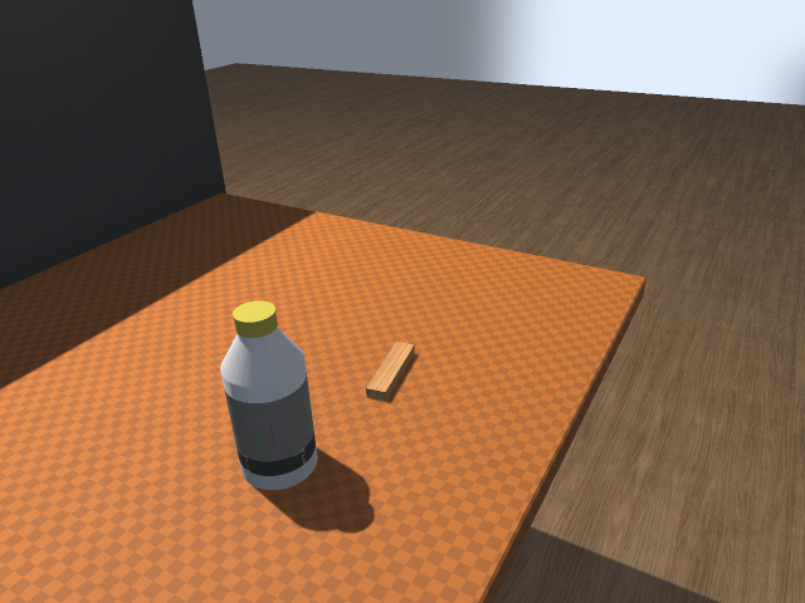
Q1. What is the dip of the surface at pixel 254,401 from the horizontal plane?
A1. Roughly 90 degrees

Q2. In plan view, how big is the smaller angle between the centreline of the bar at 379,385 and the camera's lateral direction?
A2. Roughly 70 degrees

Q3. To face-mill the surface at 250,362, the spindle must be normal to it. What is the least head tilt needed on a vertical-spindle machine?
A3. Roughly 58 degrees

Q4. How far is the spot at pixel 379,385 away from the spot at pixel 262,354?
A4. Roughly 6.6 inches

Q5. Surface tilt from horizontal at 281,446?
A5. Roughly 90 degrees

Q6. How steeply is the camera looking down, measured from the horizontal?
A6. Roughly 30 degrees

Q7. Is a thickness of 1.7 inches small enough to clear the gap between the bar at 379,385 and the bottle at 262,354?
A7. Yes

